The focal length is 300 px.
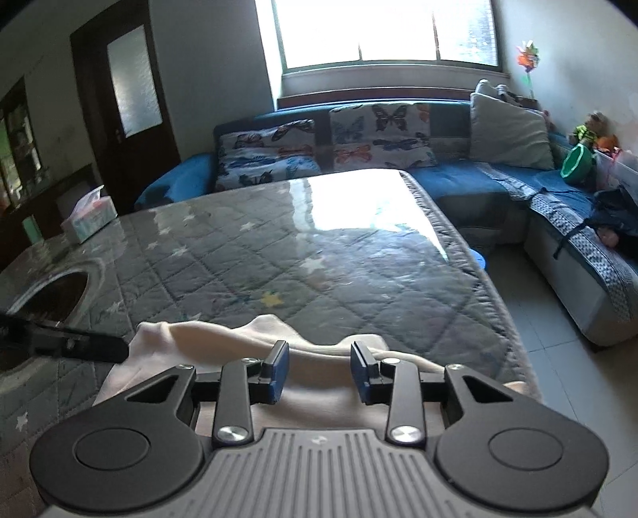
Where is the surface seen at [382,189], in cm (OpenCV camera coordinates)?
(9.8, -13.6, 44.4)

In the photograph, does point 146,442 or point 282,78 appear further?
point 282,78

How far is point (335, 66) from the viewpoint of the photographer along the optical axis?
2129 mm

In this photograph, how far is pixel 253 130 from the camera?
1724 mm

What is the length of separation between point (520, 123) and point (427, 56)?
4.029ft

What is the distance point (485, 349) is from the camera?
18.5cm

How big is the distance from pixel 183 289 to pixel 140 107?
106.41 inches

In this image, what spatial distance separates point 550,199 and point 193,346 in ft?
4.921

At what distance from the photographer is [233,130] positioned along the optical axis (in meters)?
1.741

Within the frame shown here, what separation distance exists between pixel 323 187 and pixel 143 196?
3.979ft

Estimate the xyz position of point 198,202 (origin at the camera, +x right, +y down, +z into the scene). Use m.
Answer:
(-0.239, -0.144, 0.533)

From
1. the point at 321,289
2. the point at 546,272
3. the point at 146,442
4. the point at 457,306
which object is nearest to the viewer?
the point at 146,442

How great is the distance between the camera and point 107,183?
205.1cm

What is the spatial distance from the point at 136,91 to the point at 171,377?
115.45 inches

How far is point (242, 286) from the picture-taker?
0.951 ft

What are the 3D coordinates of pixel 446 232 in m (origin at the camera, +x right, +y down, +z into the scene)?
(0.146, -0.051, 0.319)

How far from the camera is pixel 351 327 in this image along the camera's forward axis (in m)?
0.226

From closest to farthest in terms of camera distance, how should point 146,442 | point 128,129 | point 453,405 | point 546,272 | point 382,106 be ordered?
point 146,442, point 453,405, point 546,272, point 382,106, point 128,129

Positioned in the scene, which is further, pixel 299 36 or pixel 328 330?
pixel 299 36

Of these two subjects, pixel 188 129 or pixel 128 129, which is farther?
pixel 128 129

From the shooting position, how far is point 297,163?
160.2cm

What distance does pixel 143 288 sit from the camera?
1.034 ft

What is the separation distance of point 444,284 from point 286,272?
0.154 meters
